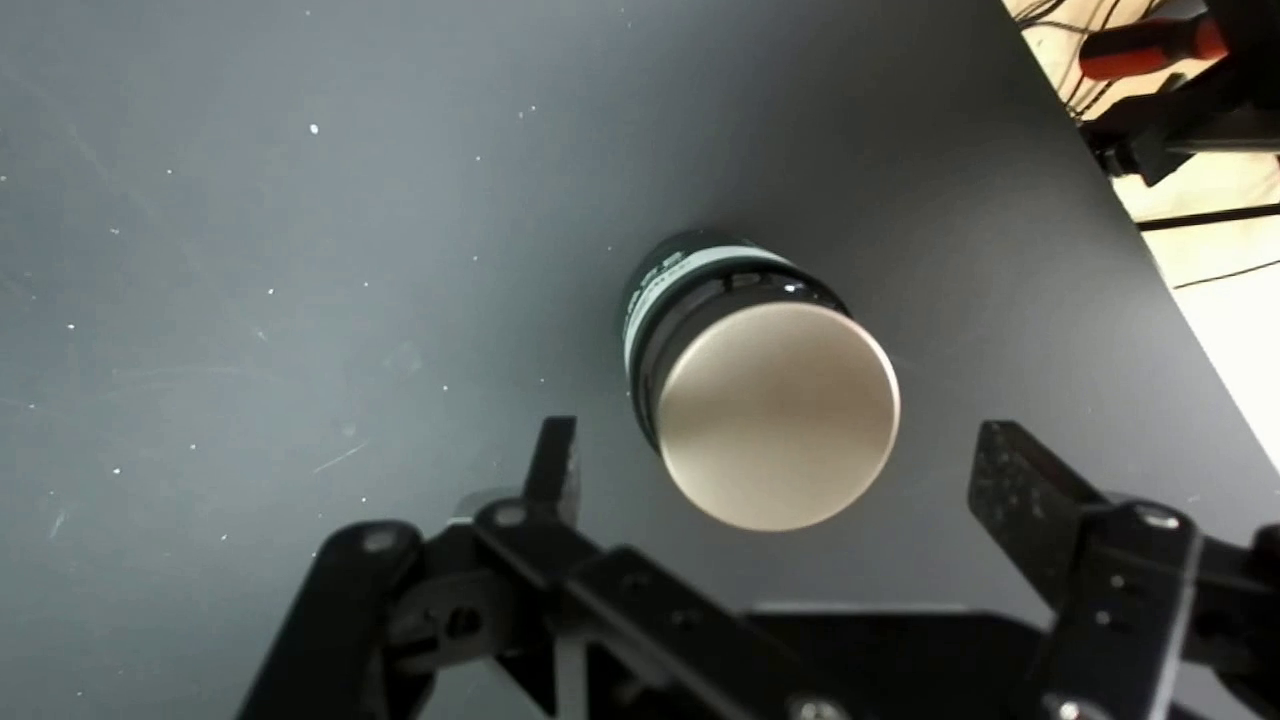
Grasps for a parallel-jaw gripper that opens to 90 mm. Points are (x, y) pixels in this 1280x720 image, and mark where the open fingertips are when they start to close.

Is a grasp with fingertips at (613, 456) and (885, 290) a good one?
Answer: Yes

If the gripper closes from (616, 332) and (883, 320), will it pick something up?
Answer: Yes

